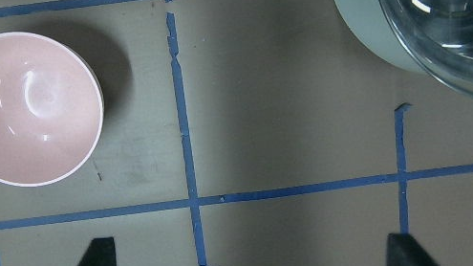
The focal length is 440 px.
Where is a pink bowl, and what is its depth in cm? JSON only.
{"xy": [23, 99], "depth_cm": 47.1}
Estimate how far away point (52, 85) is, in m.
0.470
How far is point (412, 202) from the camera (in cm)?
50.9
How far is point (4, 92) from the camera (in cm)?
46.2
